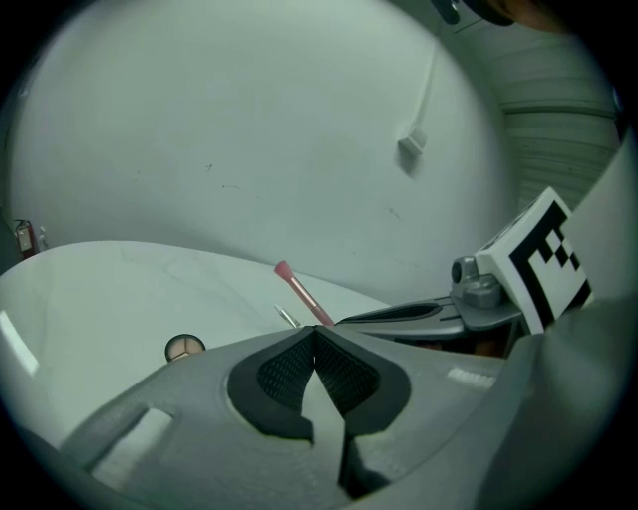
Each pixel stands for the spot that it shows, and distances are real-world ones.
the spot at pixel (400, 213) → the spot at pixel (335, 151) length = 31.9 centimetres
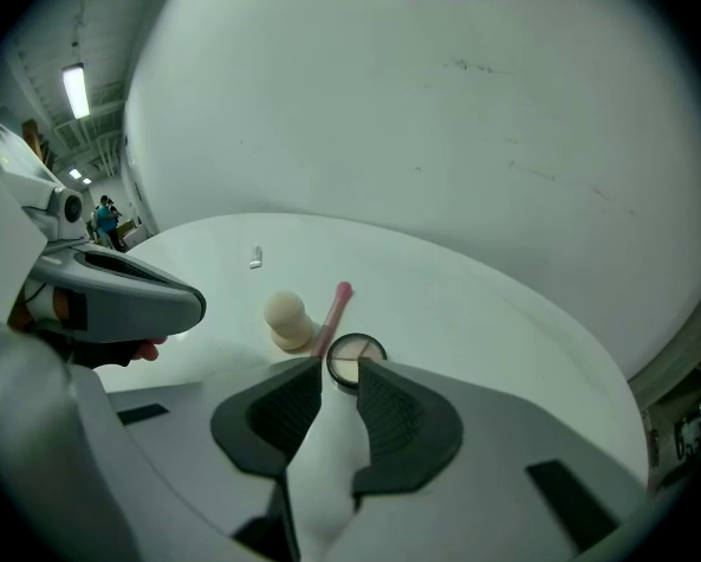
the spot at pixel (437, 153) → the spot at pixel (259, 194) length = 50.1 centimetres
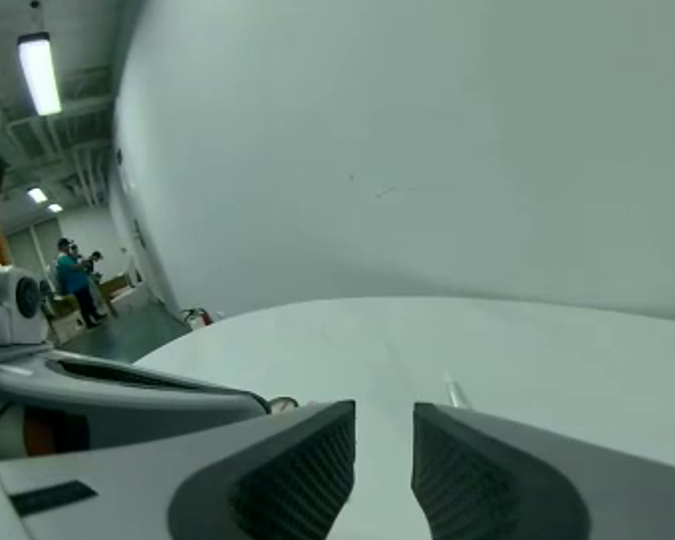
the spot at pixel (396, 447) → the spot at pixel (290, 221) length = 60.7 centimetres
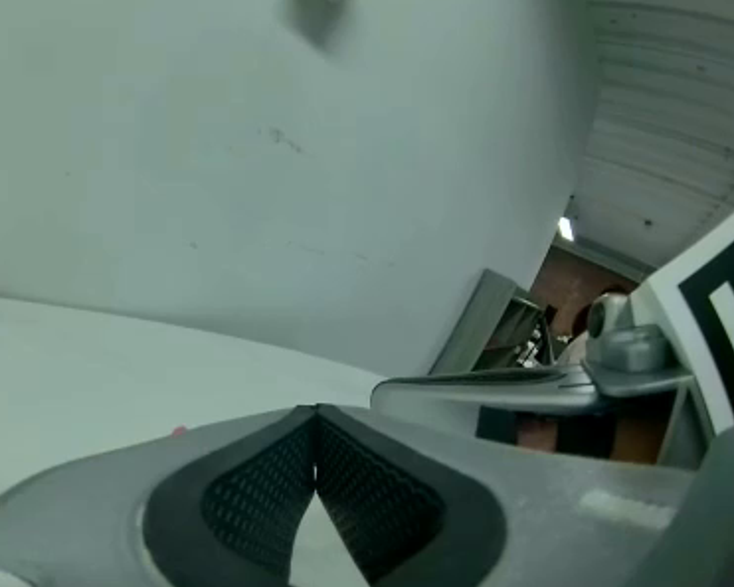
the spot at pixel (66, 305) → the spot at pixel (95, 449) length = 22.8 centimetres
